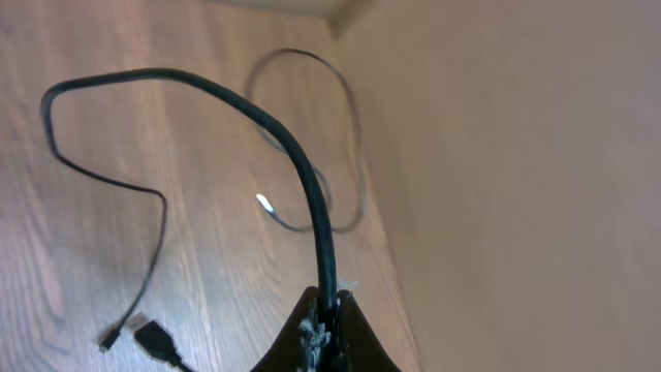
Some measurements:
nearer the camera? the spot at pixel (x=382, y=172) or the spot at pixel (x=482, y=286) the spot at pixel (x=482, y=286)
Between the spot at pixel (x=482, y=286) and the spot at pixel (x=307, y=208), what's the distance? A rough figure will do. approx. 33cm
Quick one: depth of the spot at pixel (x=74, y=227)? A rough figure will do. approx. 42cm
